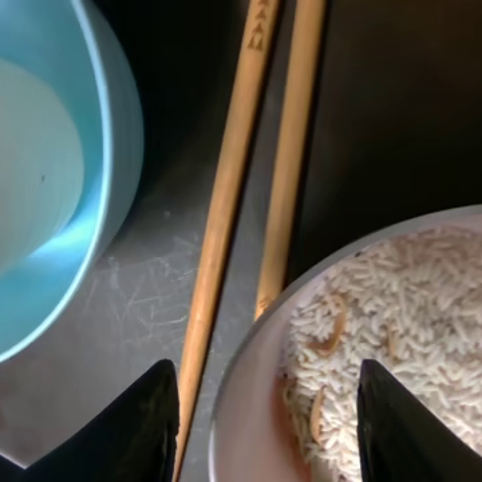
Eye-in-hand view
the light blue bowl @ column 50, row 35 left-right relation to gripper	left
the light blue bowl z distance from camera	0.126 metres
